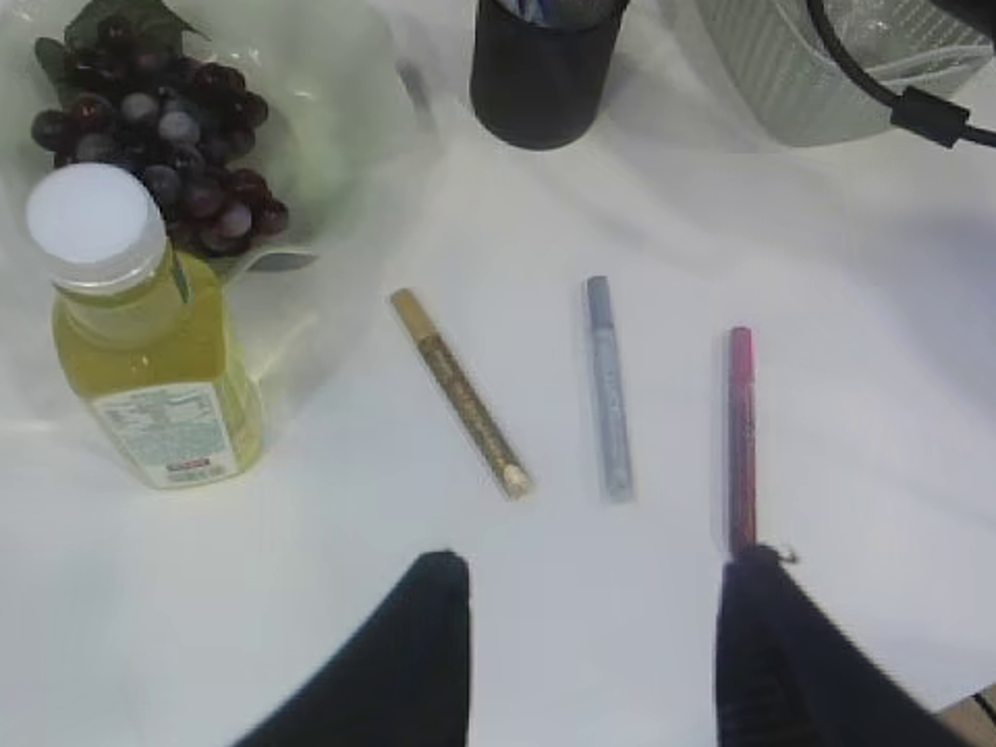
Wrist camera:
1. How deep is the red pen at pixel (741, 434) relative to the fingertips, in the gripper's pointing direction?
The red pen at pixel (741, 434) is 39.2 cm ahead.
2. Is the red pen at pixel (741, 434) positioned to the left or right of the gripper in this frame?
Easy: right.
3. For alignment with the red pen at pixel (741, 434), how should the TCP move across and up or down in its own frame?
Aligning the claw with the red pen at pixel (741, 434) in the tool frame takes 8.3 cm right and 16.4 cm down.
